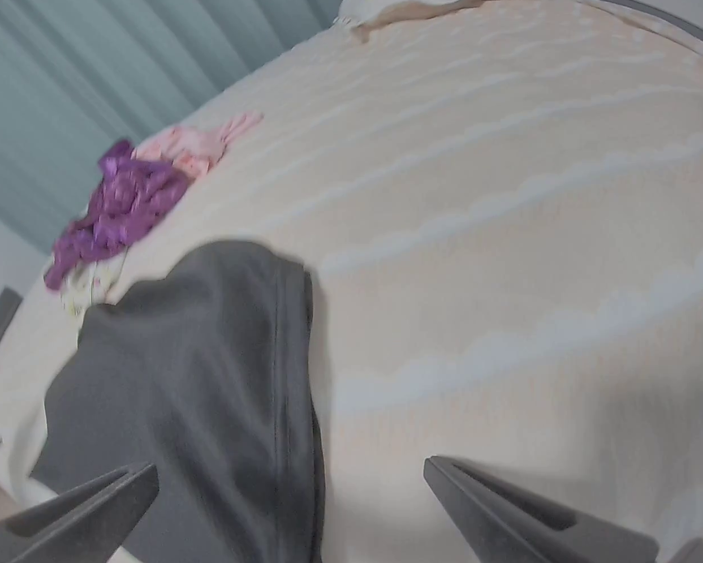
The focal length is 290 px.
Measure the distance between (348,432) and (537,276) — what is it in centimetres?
10.6

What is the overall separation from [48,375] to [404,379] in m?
0.49

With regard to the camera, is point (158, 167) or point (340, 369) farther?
point (158, 167)

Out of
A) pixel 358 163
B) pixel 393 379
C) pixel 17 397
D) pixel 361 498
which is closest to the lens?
pixel 361 498

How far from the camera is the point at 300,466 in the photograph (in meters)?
0.10

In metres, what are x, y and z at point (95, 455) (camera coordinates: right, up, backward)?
(-0.170, -0.117, -0.128)

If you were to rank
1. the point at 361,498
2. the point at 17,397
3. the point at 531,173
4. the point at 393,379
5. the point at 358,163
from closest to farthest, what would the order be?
the point at 361,498, the point at 393,379, the point at 531,173, the point at 358,163, the point at 17,397

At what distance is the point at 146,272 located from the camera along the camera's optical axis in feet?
0.94

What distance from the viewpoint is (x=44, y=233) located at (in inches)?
62.64

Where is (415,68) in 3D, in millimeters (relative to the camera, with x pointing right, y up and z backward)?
(86, 253, -321)

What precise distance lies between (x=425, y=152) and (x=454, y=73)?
152mm

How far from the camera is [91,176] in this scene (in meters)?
1.42

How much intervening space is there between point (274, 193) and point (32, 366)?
571 millimetres

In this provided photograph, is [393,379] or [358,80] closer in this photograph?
[393,379]

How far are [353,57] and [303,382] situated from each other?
55.6 cm

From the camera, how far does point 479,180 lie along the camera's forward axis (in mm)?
173

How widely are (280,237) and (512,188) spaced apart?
0.15 meters

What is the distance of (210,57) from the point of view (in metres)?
1.17

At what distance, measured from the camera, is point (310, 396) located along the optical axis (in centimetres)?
12.1

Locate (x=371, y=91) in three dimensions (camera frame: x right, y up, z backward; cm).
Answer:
(3.2, 22.1, -32.1)

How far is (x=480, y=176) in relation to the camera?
0.574 feet

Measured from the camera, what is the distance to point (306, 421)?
0.368 ft
